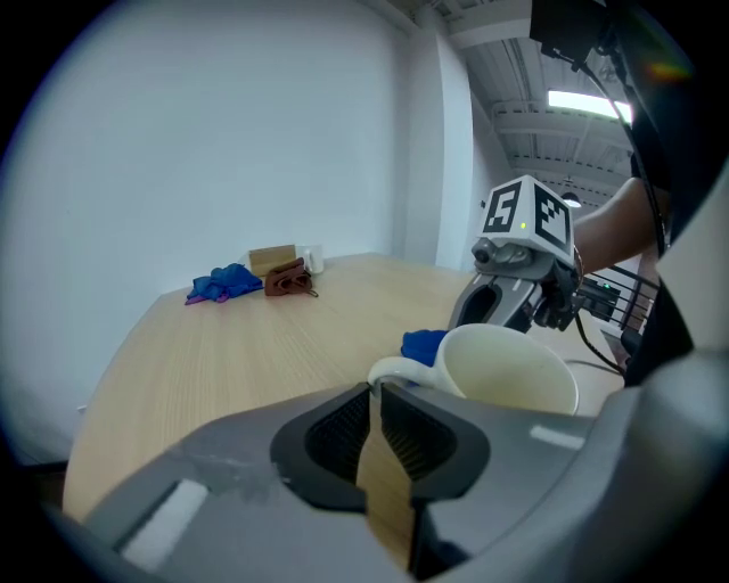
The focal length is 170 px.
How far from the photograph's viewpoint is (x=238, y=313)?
0.308 meters

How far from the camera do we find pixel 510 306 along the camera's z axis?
4.82 inches

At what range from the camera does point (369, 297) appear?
1.257ft

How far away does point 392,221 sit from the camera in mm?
1020

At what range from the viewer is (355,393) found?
0.092 metres

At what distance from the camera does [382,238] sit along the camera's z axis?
100.9cm

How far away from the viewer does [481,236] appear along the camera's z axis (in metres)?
0.167

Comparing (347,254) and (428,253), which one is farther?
(428,253)

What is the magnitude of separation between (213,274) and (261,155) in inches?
19.02

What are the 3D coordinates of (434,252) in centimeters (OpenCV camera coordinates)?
(43.5, -26.9, 105.0)

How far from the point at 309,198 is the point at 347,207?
0.204m

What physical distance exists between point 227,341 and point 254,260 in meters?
0.382

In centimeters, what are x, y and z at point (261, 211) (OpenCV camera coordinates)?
(-40.5, -31.8, 56.3)

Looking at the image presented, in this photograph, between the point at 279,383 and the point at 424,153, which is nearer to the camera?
the point at 279,383

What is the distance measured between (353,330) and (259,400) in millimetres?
160

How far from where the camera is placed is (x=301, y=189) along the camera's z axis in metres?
0.629

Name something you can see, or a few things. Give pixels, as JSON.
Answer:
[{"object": "mug", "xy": [507, 368]}]
